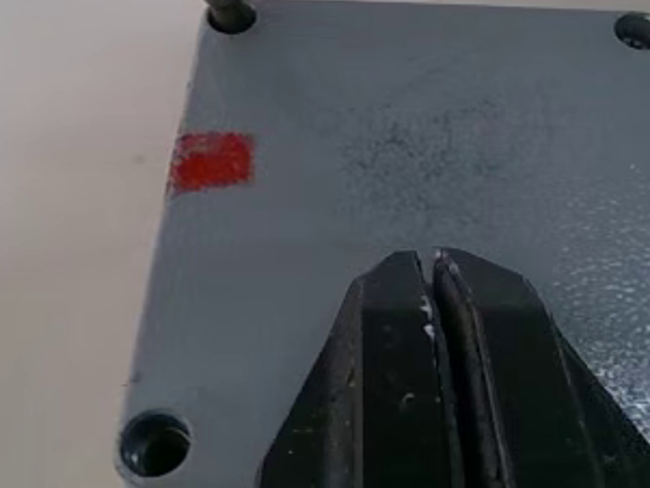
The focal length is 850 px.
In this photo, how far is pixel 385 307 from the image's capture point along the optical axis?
0.289 ft

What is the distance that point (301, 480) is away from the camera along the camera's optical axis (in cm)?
6.7

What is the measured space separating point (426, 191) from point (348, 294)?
0.063 ft

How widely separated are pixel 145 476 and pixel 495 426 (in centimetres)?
3.6

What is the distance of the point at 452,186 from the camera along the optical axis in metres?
0.104

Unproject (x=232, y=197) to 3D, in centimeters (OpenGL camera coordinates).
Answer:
(-1.1, 0.6, -10.3)

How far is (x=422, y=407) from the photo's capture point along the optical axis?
0.230 ft

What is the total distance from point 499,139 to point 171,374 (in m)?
0.051

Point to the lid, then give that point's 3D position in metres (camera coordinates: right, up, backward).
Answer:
[454,158], at (0.016, 0.011, -0.106)

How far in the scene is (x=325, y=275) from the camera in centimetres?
9.6

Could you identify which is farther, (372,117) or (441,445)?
(372,117)

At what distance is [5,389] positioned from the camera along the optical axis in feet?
0.454

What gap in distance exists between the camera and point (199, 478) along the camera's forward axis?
81 mm

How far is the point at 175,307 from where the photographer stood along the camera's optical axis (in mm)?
94

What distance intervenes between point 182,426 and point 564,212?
51 millimetres

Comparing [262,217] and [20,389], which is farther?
[20,389]

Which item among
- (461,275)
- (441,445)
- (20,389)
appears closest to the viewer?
(441,445)

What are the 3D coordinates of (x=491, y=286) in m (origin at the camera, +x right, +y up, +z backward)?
(0.018, -0.004, -0.091)
